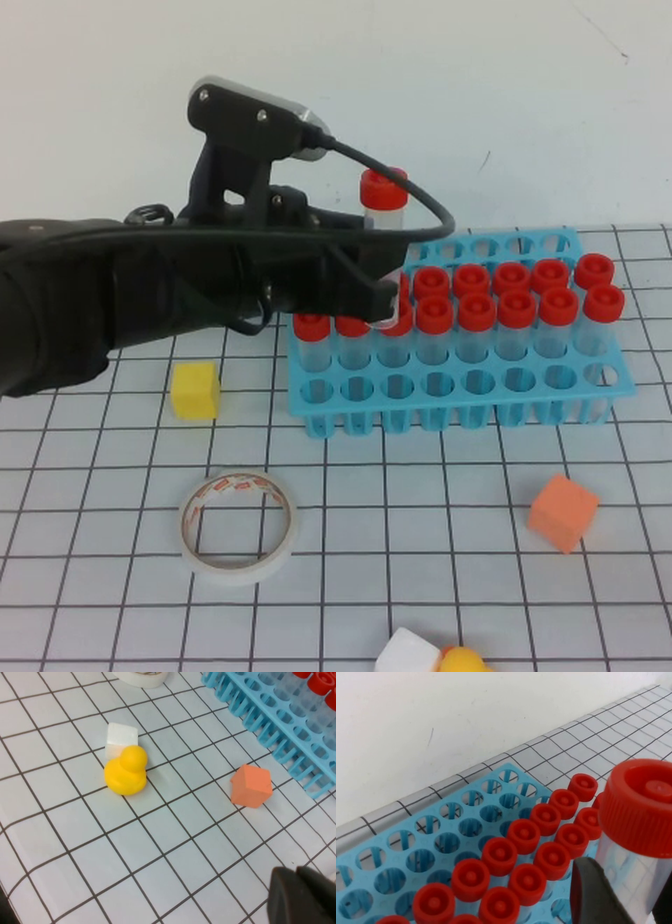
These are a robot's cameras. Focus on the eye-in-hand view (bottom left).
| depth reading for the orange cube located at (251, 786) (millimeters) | 361 |
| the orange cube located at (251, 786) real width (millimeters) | 52 |
